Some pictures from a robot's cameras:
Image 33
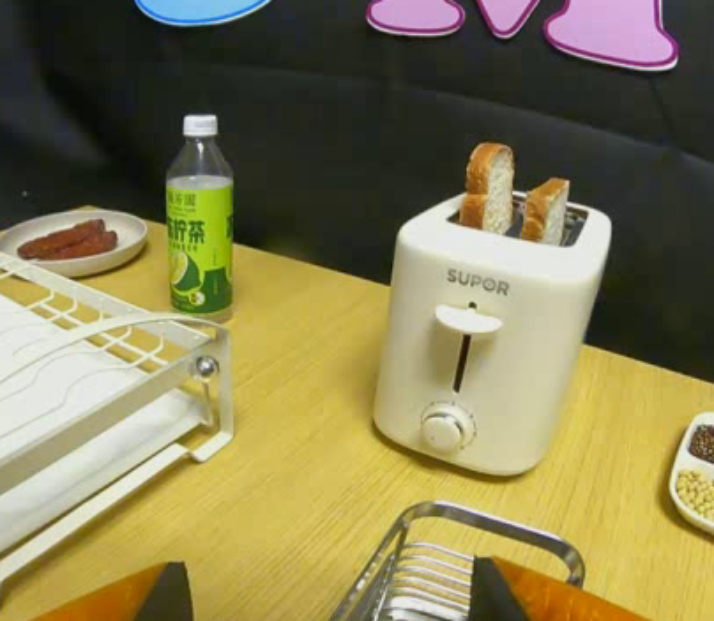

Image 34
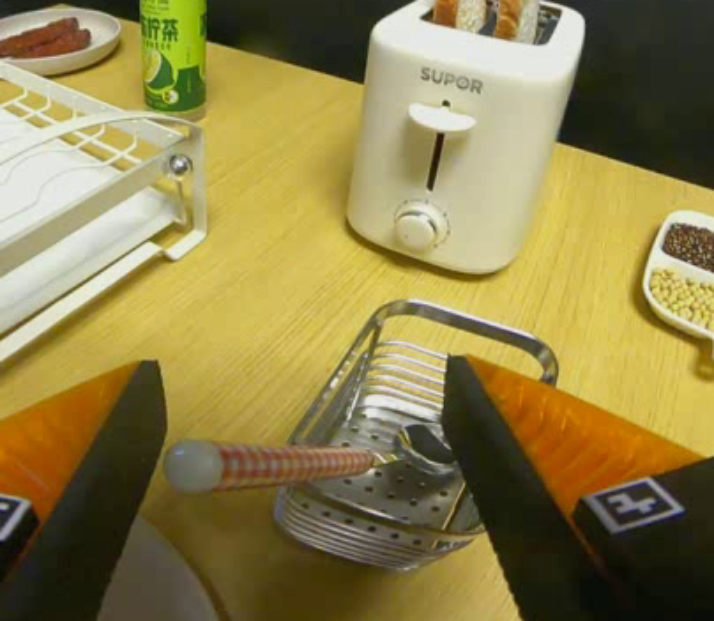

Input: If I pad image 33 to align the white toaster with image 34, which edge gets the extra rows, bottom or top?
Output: bottom
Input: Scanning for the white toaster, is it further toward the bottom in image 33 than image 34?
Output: yes
